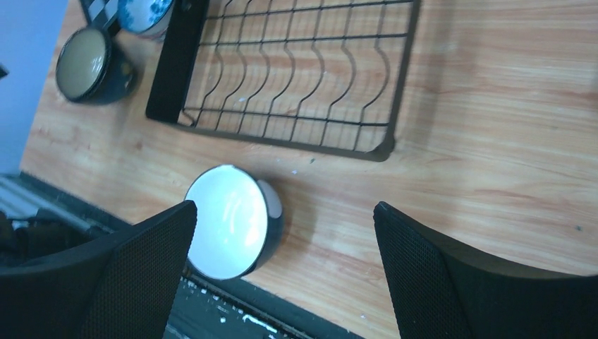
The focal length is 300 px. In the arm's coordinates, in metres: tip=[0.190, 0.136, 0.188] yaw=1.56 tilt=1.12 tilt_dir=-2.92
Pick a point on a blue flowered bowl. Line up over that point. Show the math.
Blue flowered bowl: pixel (144, 14)
Going straight down, the gripper lands at: (366, 219)
Offset right in the picture ≈ -0.306 m
Offset up in the picture ≈ 0.304 m
Picture right, in the arm's axes = (cos(yaw), sin(yaw)) = (cos(1.56), sin(1.56)) = (0.011, 1.000)
Picture up, in the arm's axes = (-sin(yaw), cos(yaw)) = (-1.000, 0.011)
Move = offset right * picture right + offset up * picture up = -0.306 * (0.011, 1.000) + 0.304 * (-1.000, 0.011) = (-0.307, -0.303) m
Target = tip + move = (0.190, 0.136) + (-0.307, -0.303) = (-0.117, -0.167) m
Length of the move = sqrt((-0.307)^2 + (-0.303)^2) = 0.431 m
Lined up before moving (within 0.02 m)? 0.431 >= 0.02, so no
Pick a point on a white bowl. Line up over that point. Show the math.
White bowl: pixel (240, 226)
Going straight down, the gripper lands at: (366, 219)
Offset right in the picture ≈ -0.136 m
Offset up in the picture ≈ -0.007 m
Picture right, in the arm's axes = (cos(yaw), sin(yaw)) = (cos(1.56), sin(1.56)) = (0.011, 1.000)
Picture up, in the arm's axes = (-sin(yaw), cos(yaw)) = (-1.000, 0.011)
Move = offset right * picture right + offset up * picture up = -0.136 * (0.011, 1.000) + (-0.007) * (-1.000, 0.011) = (0.006, -0.136) m
Target = tip + move = (0.190, 0.136) + (0.006, -0.136) = (0.196, 0.000) m
Length of the move = sqrt(0.006^2 + (-0.136)^2) = 0.136 m
Lined up before moving (within 0.02 m)? 0.136 >= 0.02, so no
